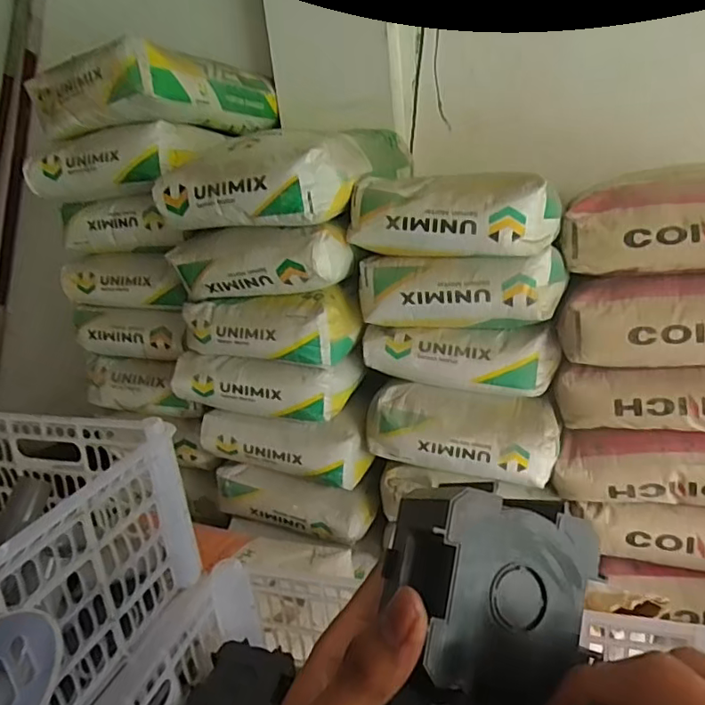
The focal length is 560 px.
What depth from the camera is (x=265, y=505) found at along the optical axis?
3.917ft

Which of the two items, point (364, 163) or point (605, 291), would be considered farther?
point (364, 163)

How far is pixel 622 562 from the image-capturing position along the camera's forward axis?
3.351 ft

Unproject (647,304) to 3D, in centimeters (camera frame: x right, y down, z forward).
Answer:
(46.5, -7.5, 88.7)

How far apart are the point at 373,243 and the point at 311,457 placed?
43.0 centimetres

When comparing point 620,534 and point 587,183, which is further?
point 587,183

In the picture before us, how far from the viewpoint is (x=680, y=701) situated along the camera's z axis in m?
0.151

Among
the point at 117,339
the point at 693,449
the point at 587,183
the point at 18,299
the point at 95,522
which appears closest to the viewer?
the point at 95,522

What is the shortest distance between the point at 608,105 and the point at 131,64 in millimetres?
1102

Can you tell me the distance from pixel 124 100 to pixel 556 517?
1.229m

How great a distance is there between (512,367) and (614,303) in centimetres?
19.8

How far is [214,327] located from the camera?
1.093 m

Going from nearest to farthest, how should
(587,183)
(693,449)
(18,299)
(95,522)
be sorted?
1. (95,522)
2. (693,449)
3. (587,183)
4. (18,299)

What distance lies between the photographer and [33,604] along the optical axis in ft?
1.118

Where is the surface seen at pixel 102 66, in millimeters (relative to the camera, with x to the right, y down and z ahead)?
(-494, -566, 1113)

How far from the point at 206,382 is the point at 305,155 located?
48.5 cm

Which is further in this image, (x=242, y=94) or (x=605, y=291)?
(x=242, y=94)

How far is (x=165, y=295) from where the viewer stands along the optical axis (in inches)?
49.10

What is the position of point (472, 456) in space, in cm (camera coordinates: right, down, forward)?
(21.4, 18.6, 100.6)

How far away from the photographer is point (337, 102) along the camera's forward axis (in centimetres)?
150.2

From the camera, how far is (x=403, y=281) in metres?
0.991

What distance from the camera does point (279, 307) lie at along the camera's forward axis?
106.2 cm

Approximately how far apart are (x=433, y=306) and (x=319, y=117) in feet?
2.629
